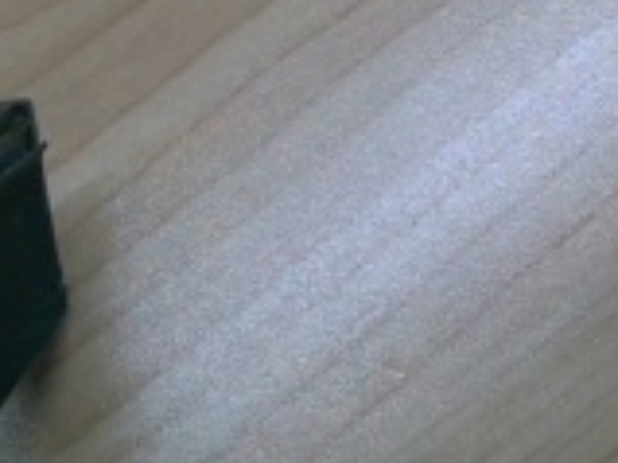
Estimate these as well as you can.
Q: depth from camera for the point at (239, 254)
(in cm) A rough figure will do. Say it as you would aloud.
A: ten centimetres
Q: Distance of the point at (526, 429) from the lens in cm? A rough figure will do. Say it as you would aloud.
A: nine centimetres
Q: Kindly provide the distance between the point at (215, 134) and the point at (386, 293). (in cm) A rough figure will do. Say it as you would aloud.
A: three centimetres
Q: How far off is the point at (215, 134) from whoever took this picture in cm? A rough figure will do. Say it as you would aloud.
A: eleven centimetres
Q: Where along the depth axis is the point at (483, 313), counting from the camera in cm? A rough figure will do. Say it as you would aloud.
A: ten centimetres
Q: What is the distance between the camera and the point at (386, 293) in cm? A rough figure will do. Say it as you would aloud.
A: ten centimetres
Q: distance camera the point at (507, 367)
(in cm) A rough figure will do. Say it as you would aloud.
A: ten centimetres
